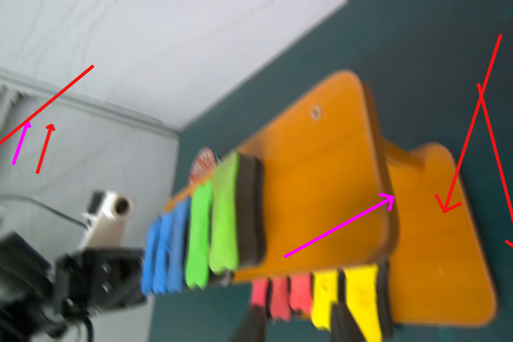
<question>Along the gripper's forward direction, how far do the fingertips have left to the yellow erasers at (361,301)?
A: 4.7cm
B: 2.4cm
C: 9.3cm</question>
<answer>C: 9.3cm</answer>
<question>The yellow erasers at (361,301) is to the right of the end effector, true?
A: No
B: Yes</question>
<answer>B: Yes</answer>
